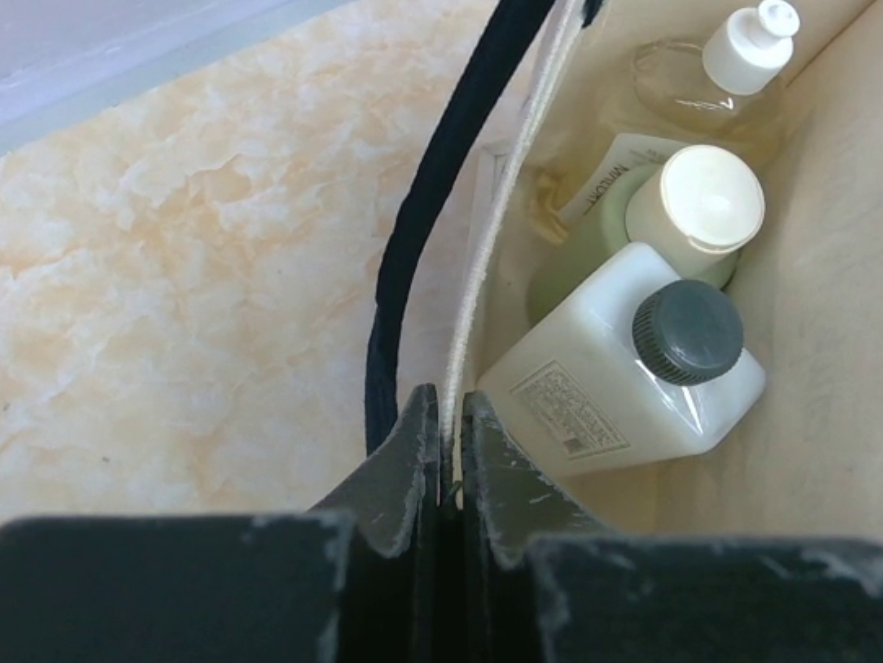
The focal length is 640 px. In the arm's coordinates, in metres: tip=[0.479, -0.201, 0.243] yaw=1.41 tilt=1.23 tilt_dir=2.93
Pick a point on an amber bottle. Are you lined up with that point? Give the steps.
Amber bottle: at (680, 80)
Going straight down, the gripper lands at: (403, 495)
Gap right in the image ≈ 0.107 m
Gap up in the image ≈ 0.162 m
Image right, in the arm's axes = (cos(yaw), sin(yaw)) = (cos(1.41), sin(1.41)) = (0.160, 0.987)
Image up, in the arm's axes = (-sin(yaw), cos(yaw)) = (-0.987, 0.160)
Move = gap right * image right + gap up * image up = 0.107 * (0.160, 0.987) + 0.162 * (-0.987, 0.160) = (-0.143, 0.132) m
Target = tip + move = (0.479, -0.201) + (-0.143, 0.132) = (0.336, -0.069) m
Distance to move = sqrt((-0.143)^2 + 0.132^2) = 0.195 m
Lined up (within 0.02 m)? 0.195 >= 0.02, so no
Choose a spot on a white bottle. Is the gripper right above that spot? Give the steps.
White bottle: at (606, 398)
Going straight down, the gripper lands at: (403, 495)
Gap right in the image ≈ 0.065 m
Gap up in the image ≈ 0.022 m
Image right, in the arm's axes = (cos(yaw), sin(yaw)) = (cos(1.41), sin(1.41)) = (0.160, 0.987)
Image up, in the arm's axes = (-sin(yaw), cos(yaw)) = (-0.987, 0.160)
Move = gap right * image right + gap up * image up = 0.065 * (0.160, 0.987) + 0.022 * (-0.987, 0.160) = (-0.011, 0.068) m
Target = tip + move = (0.479, -0.201) + (-0.011, 0.068) = (0.468, -0.133) m
Distance to move = sqrt((-0.011)^2 + 0.068^2) = 0.069 m
Lined up (within 0.02 m)? 0.069 >= 0.02, so no
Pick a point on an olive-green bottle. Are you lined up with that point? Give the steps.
Olive-green bottle: at (712, 202)
Going straight down, the gripper lands at: (403, 495)
Gap right in the image ≈ 0.112 m
Gap up in the image ≈ 0.100 m
Image right, in the arm's axes = (cos(yaw), sin(yaw)) = (cos(1.41), sin(1.41)) = (0.160, 0.987)
Image up, in the arm's axes = (-sin(yaw), cos(yaw)) = (-0.987, 0.160)
Move = gap right * image right + gap up * image up = 0.112 * (0.160, 0.987) + 0.100 * (-0.987, 0.160) = (-0.081, 0.127) m
Target = tip + move = (0.479, -0.201) + (-0.081, 0.127) = (0.398, -0.074) m
Distance to move = sqrt((-0.081)^2 + 0.127^2) = 0.151 m
Lined up (within 0.02 m)? 0.151 >= 0.02, so no
